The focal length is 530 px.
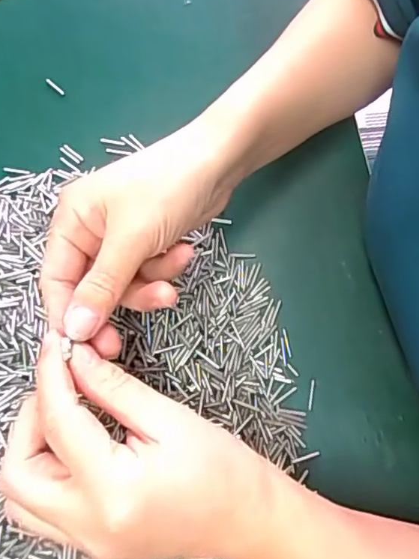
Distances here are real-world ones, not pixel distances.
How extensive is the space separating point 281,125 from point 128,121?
0.123 m

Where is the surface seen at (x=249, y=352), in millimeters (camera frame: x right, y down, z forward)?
(25, 41, 328)

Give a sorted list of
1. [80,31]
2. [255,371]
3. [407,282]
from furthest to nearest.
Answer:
1. [80,31]
2. [255,371]
3. [407,282]

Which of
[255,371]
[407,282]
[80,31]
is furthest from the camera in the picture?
[80,31]

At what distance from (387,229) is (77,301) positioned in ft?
0.529

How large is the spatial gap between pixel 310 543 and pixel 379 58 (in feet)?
0.898

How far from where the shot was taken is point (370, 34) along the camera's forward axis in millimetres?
307

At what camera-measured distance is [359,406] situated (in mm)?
327

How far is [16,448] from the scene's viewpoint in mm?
235

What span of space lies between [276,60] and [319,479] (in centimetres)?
24.6

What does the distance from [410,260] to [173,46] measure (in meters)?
0.242

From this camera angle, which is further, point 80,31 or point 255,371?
point 80,31

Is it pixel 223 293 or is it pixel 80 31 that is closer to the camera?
pixel 223 293

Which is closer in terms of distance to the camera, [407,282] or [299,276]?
[407,282]

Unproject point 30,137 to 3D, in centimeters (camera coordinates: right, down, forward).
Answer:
(-12.5, -10.2, 36.7)

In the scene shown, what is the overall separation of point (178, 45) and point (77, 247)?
0.672 ft

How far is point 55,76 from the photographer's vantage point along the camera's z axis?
0.374 metres

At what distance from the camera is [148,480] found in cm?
22.3

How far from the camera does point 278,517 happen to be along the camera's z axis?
24.7 centimetres

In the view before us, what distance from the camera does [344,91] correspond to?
1.051 feet

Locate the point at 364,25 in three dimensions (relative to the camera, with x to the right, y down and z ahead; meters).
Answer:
(0.098, -0.160, 0.305)

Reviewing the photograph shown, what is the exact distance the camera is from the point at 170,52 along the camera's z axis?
0.380 m

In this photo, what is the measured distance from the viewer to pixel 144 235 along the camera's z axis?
0.251 metres
